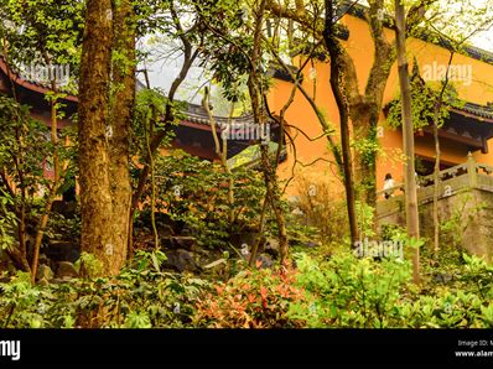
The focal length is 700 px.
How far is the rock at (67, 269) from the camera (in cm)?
782.0
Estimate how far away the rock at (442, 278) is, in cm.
964.1
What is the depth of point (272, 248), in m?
9.72
